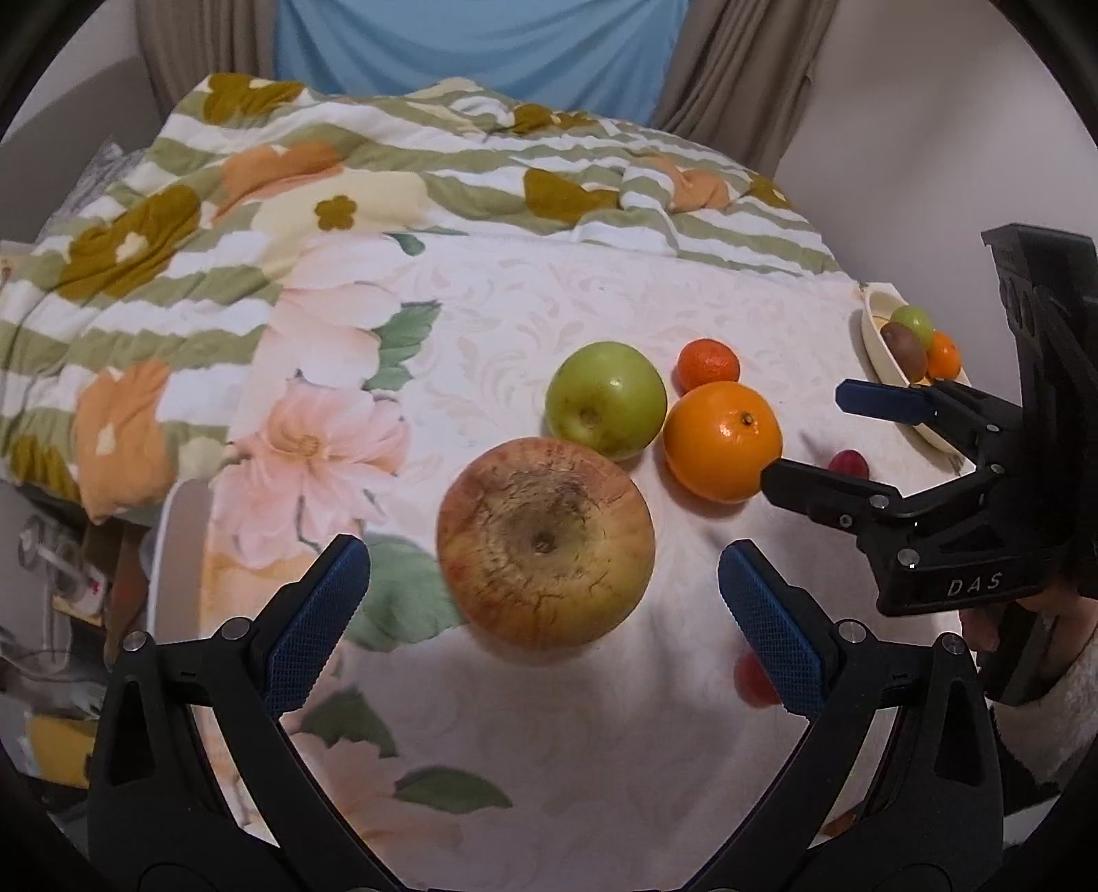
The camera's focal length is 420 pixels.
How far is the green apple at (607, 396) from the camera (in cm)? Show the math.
True span ≈ 5.0 cm
Edges: (554, 375), (663, 420)
Span in the image = √((663 − 554)² + (420 − 375)²) = 118 px
Depth = focal length × true span ÷ span in the image = 420 × 5.0 ÷ 118 = 17.8 cm
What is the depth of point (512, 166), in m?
0.625
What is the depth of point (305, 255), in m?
0.239
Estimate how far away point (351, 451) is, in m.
0.178
